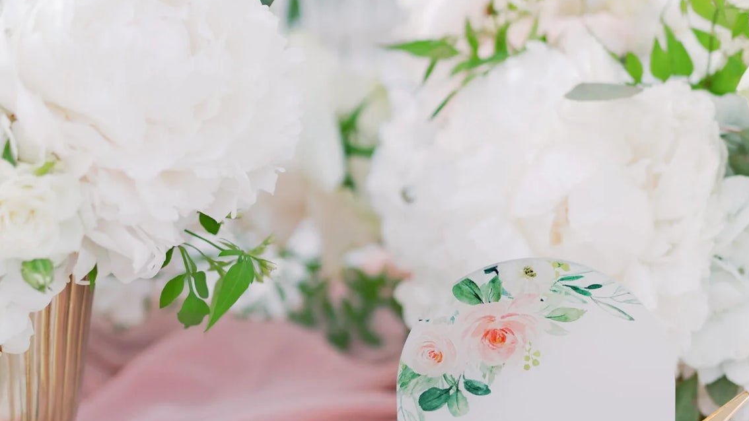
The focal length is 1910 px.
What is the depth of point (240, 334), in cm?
100.0
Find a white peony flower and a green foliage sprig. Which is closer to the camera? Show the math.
White peony flower: at (553, 183), depth ≈ 76.2 cm
Green foliage sprig: at (487, 33), depth ≈ 87.3 cm
Comparison: 76.2 < 87.3
Closer to the camera: white peony flower
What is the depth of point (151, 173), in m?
0.668
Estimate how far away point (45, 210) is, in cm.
65.7
